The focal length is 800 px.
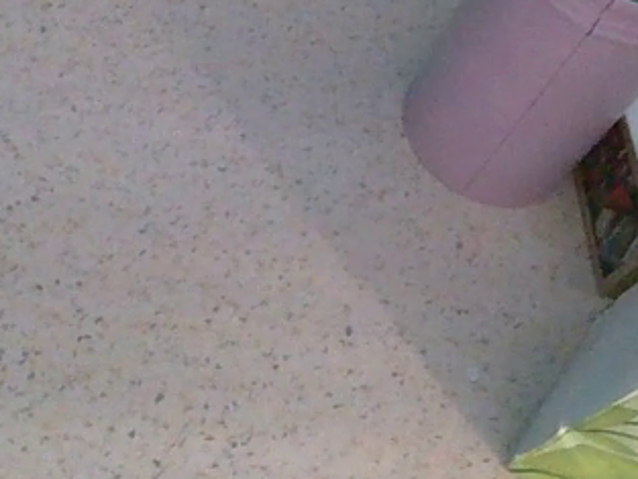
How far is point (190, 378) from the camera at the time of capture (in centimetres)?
35.5

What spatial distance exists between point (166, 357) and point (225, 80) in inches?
6.57

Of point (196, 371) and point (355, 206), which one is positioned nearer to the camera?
point (196, 371)

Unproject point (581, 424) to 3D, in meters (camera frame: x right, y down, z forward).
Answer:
(0.102, 0.071, 0.320)

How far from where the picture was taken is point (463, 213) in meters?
0.443

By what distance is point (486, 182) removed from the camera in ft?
1.431

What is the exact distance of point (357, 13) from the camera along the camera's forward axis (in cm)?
50.1

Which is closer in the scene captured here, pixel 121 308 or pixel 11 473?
pixel 11 473

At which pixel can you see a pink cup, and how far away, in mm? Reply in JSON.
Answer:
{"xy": [541, 84], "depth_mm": 370}

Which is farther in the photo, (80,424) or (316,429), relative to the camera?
(316,429)

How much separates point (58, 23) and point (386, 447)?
0.284m

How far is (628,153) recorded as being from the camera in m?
0.425

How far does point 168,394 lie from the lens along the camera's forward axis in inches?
13.71

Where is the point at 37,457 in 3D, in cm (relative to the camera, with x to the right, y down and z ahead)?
(-11.2, 8.6, 32.1)

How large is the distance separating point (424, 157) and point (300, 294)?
0.116m

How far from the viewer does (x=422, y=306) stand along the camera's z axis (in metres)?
0.405

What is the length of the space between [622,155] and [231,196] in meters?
0.212

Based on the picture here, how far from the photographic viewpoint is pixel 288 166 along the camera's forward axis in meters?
0.426
